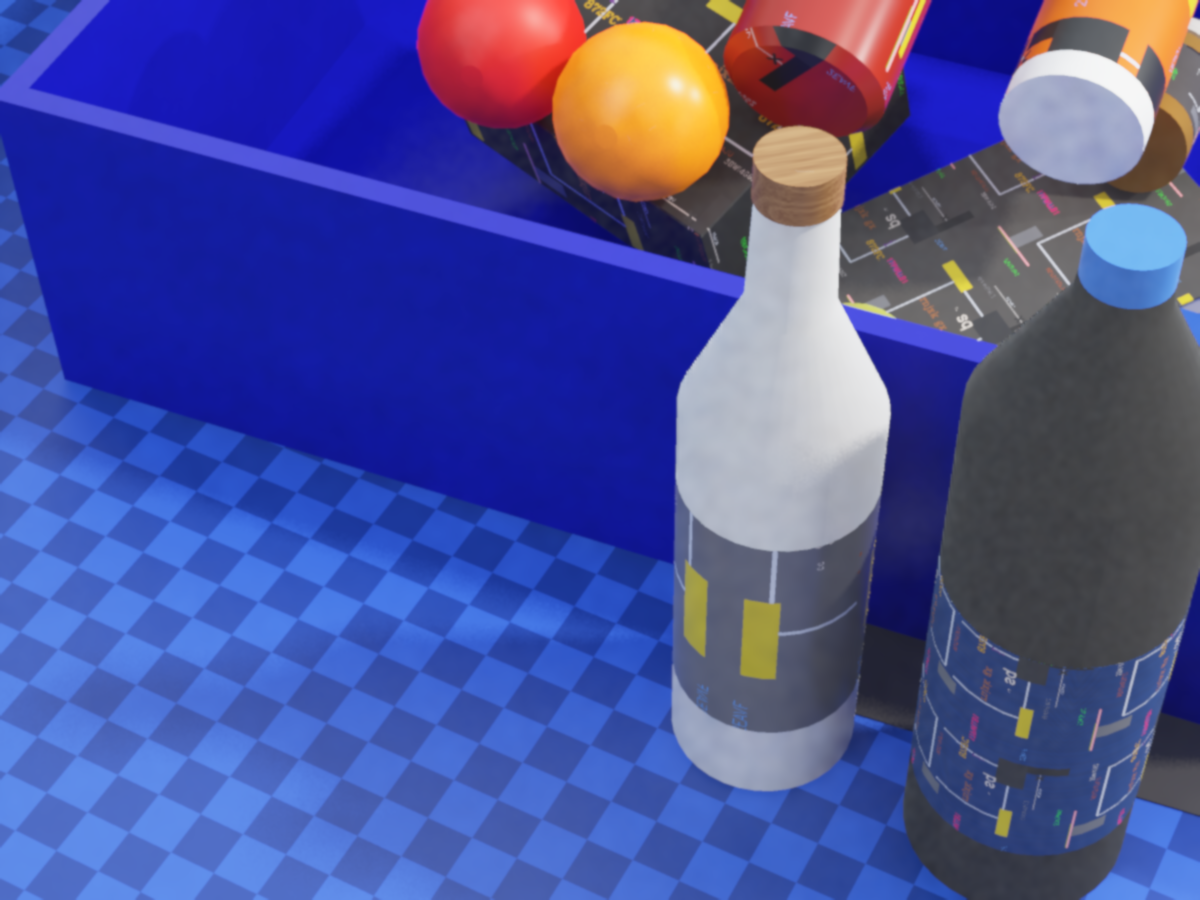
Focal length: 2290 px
In this image, pixel (x=86, y=37) is behind the bottle at (x=777, y=494) by roughly 21.0 centimeters.
Pixel (x=58, y=0) and pixel (x=831, y=111) differ in depth, and the closer of them is pixel (x=831, y=111).
Measured from the camera, pixel (x=1142, y=131) is 96.8 centimeters away.
The 3D distance between the bottle at (x=777, y=494) and pixel (x=86, y=37) comes to 40.7 centimeters.
The z-distance from the camera to pixel (x=655, y=456) is 96.5 centimeters.
The range from the camera to pixel (x=85, y=720) is 95.8 centimeters.
The depth at pixel (x=969, y=865) is 87.7 centimeters.
The direct distance between pixel (x=969, y=865) and pixel (x=1142, y=131) works out to 32.0 centimeters.
